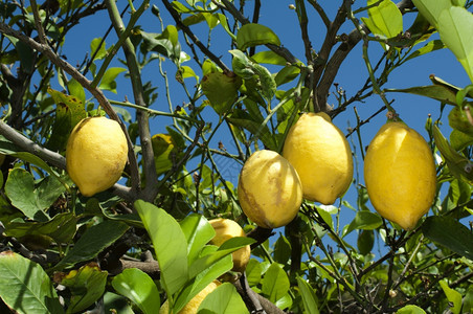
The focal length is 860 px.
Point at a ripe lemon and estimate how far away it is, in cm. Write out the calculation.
Pixel: (400, 174)
Edges: (393, 122), (407, 229)
Apparent size = √((407 − 393)² + (229 − 122)²) = 108 px
True size ≈ 9.3 cm
Depth = focal length × true size / apparent size = 860 × 9.3 / 108 = 74.1 cm
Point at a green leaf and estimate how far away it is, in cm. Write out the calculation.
Pixel: (166, 245)
Edges: (150, 203), (181, 287)
Apparent size = √((181 − 150)² + (287 − 203)²) = 90 px
True size ≈ 7.0 cm
Depth = focal length × true size / apparent size = 860 × 7.0 / 90 = 66.9 cm
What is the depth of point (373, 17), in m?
0.885
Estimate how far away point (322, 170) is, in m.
0.762
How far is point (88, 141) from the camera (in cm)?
81.6
